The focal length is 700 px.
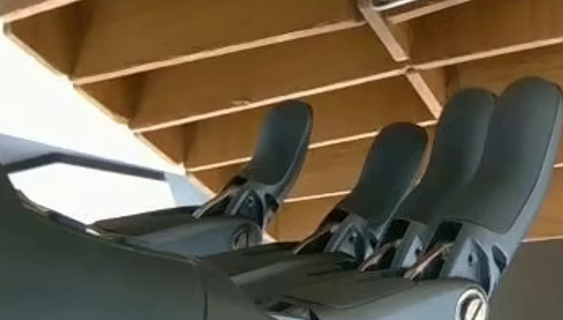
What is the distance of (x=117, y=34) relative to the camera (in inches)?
8.67

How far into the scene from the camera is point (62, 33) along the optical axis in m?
0.23

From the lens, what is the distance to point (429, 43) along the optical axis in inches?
7.11

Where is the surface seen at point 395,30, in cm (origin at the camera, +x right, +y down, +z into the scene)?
(2.9, -3.3, 17.7)

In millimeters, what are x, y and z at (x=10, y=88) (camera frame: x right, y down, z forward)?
(-175, -49, 505)

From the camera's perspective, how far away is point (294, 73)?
0.20 metres

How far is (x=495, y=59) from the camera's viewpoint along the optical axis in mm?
191

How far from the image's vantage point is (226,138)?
248 mm

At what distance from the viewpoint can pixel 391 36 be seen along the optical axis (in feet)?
0.57

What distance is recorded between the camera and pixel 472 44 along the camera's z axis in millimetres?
173

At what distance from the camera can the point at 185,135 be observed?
0.26 metres
